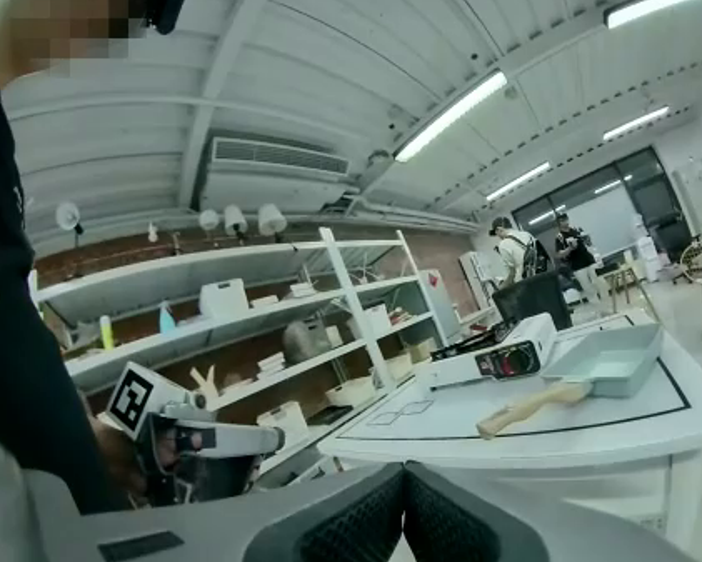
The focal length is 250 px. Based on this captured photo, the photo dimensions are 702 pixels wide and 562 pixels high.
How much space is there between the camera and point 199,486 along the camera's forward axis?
19.7 centimetres

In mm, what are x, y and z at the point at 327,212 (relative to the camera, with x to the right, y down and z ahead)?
(-284, -805, 3058)

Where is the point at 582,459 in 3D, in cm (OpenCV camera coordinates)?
(23.6, 17.6, 14.6)

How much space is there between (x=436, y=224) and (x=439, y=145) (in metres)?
1.519

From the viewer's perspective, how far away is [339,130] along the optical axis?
85.61 inches

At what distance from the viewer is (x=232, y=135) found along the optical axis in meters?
2.027

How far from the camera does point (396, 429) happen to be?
0.475 metres

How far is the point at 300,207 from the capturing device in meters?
2.764

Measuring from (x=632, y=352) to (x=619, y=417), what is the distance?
0.670ft

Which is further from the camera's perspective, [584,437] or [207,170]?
[207,170]

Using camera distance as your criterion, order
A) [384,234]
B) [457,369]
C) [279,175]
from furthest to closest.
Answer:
[384,234]
[279,175]
[457,369]

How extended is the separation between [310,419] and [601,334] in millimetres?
1808

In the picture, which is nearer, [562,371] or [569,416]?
[569,416]

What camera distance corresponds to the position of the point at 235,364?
6.413 ft

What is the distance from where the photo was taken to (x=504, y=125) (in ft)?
9.082

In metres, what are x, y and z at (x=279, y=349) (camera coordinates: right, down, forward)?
(-0.647, 0.580, 2.189)

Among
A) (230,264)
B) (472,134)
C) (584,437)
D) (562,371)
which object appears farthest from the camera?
(472,134)

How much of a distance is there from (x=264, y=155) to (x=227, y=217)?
61.7 centimetres

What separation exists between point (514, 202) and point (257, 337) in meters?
5.427

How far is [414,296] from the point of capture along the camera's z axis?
9.028 feet

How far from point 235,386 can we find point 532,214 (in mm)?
5836

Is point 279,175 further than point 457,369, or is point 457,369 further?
point 279,175

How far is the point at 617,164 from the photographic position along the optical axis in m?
3.133
